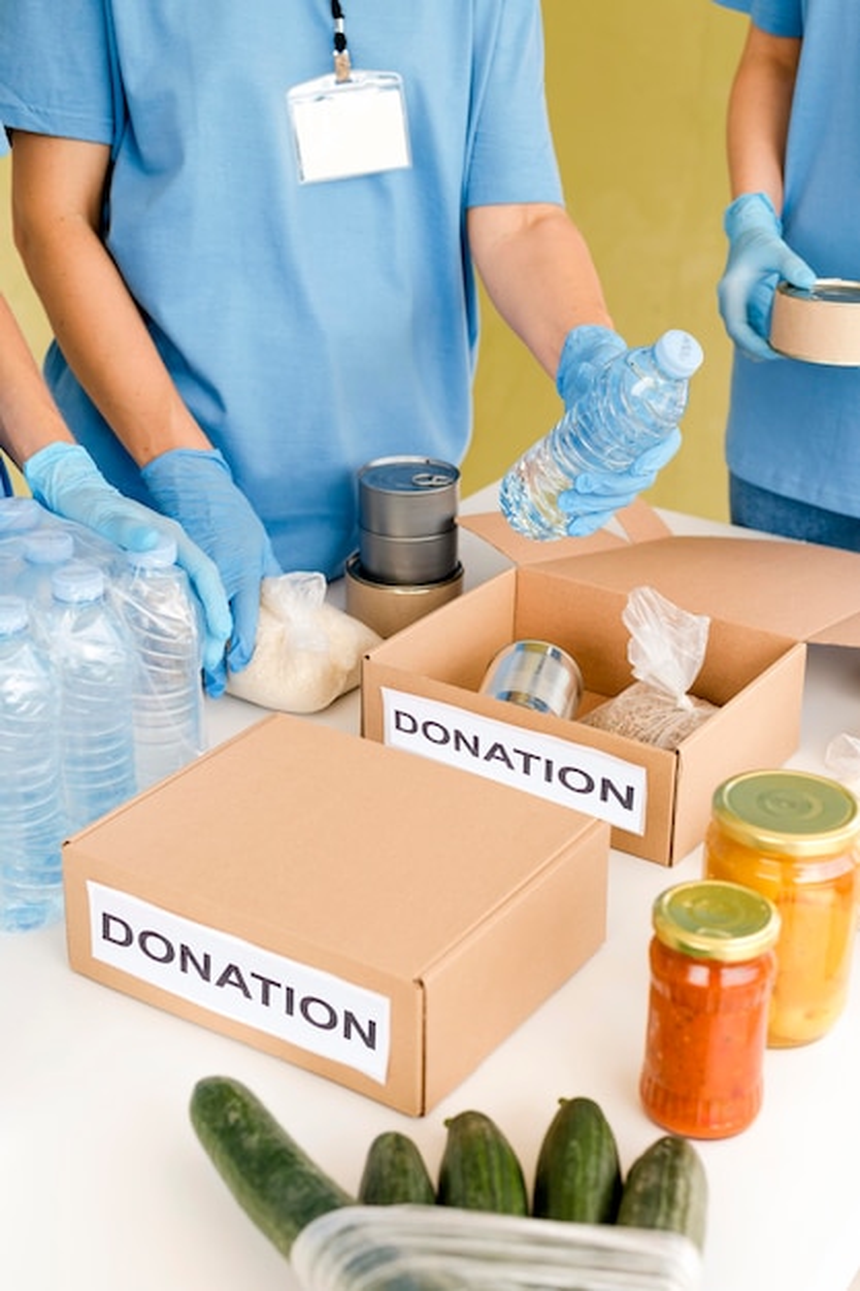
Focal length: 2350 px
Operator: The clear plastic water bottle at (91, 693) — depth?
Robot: 59.8 inches
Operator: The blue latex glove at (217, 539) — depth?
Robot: 70.5 inches
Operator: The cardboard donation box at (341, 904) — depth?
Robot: 53.9 inches
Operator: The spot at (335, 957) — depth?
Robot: 52.0 inches
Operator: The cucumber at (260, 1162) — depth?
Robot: 48.1 inches
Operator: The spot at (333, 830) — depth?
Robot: 57.1 inches
